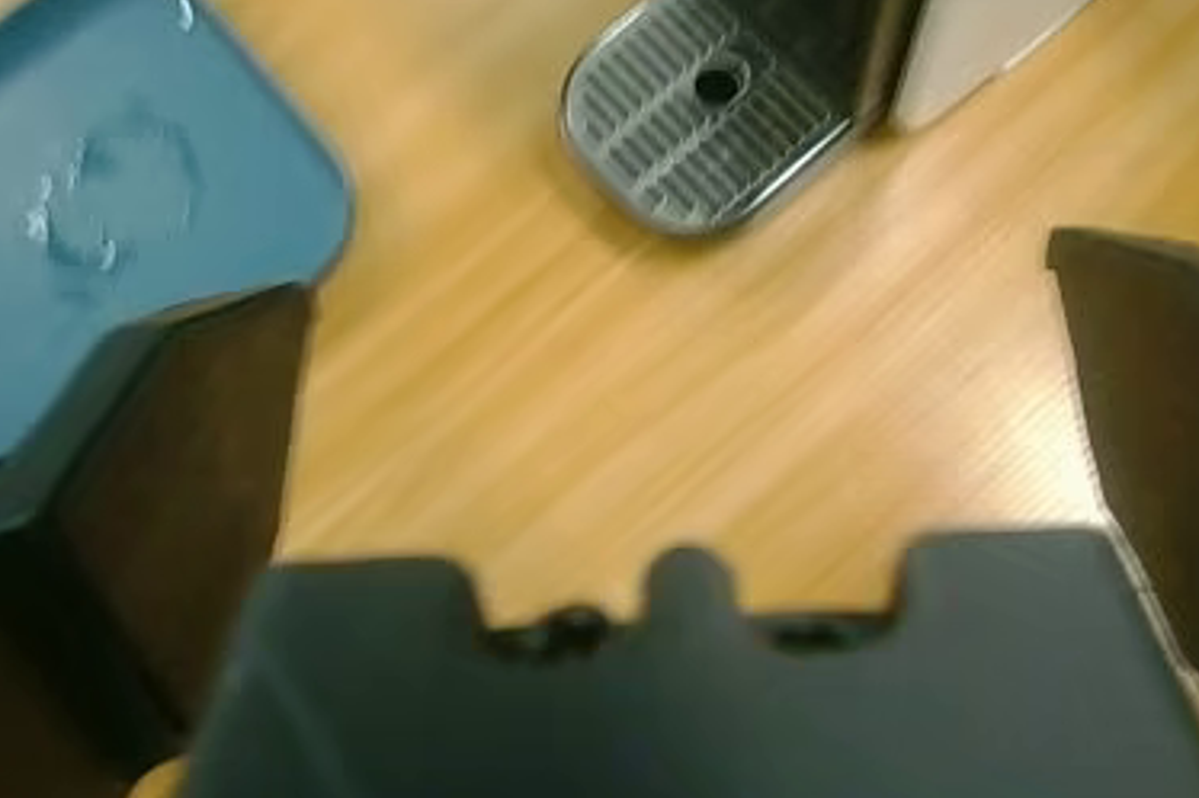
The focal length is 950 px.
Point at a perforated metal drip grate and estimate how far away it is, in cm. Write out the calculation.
Location: (690, 116)
Opposite edges: (604, 38), (773, 195)
Span in the image = √((773 − 604)² + (195 − 38)²) = 231 px
Physical span ≈ 8.1 cm
Depth = focal length × physical span ÷ span in the image = 950 × 8.1 ÷ 231 = 33.3 cm
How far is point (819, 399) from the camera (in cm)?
32.1
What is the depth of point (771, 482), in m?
0.32
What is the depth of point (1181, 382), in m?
0.09
